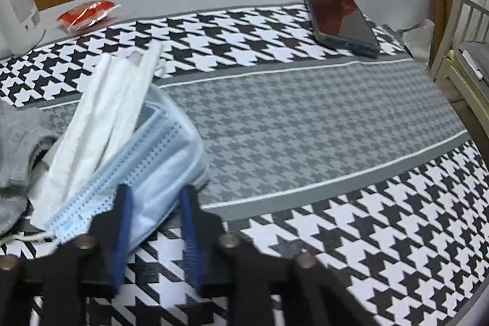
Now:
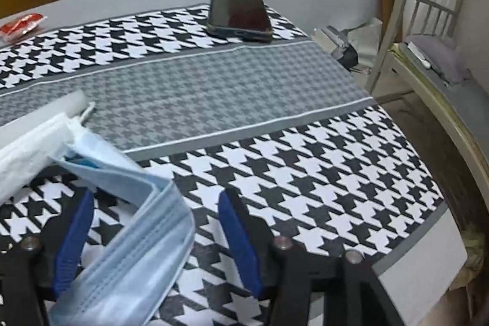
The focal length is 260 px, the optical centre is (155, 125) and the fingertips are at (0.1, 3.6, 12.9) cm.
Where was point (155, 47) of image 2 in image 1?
[264, 54]
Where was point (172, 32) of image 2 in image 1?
[277, 36]
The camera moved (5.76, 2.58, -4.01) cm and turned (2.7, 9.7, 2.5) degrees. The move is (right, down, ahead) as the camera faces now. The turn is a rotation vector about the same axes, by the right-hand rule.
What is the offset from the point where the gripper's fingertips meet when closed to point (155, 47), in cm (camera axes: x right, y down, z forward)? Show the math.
In image 1: (264, 54)
Lens distortion: too large to triangulate
Depth ≈ 26.6 cm
Right of the camera ≈ 0.0 cm
Down from the camera ≈ -8.2 cm
Offset = (right, down, depth) − fingertips = (0.0, -8.2, 26.6) − (0.1, 3.6, 12.9) = (-0.1, -11.8, 13.7) cm
Would the fingertips close on that exact spot? no
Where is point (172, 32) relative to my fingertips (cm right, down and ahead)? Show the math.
In image 1: (277, 36)
Lens distortion: too large to triangulate
Depth ≈ 28.8 cm
Right of the camera ≈ 2.0 cm
Down from the camera ≈ -10.8 cm
Offset = (right, down, depth) − fingertips = (2.0, -10.8, 28.8) − (0.1, 3.6, 12.9) = (1.9, -14.4, 15.9) cm
Would the fingertips close on that exact spot? no
